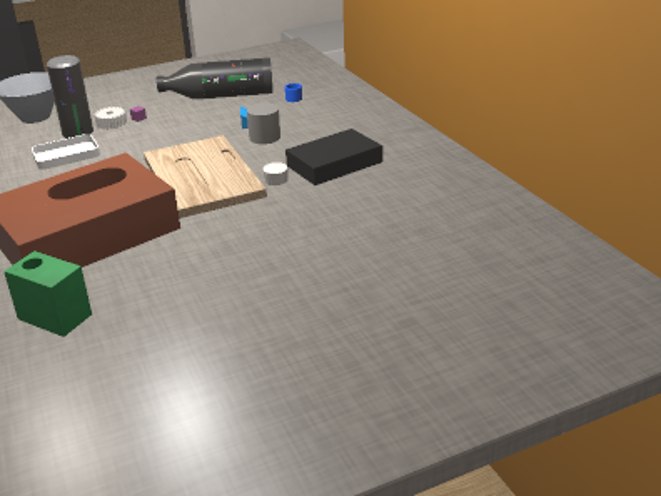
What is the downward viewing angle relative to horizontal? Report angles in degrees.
33

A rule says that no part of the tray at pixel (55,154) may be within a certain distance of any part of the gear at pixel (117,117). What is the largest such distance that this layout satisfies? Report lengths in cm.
5

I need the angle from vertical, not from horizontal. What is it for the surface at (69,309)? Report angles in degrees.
0

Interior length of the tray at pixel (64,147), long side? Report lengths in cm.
10

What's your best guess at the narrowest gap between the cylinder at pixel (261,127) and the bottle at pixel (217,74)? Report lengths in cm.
14

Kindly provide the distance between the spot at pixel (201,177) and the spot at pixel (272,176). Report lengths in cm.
11

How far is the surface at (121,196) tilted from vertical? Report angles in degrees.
90

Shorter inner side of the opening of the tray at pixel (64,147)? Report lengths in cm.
6

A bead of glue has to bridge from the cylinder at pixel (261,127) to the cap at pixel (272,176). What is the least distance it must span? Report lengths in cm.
11

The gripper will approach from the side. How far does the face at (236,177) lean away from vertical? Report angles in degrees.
90

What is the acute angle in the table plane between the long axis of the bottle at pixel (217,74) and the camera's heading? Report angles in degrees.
85

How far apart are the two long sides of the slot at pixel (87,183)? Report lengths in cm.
5

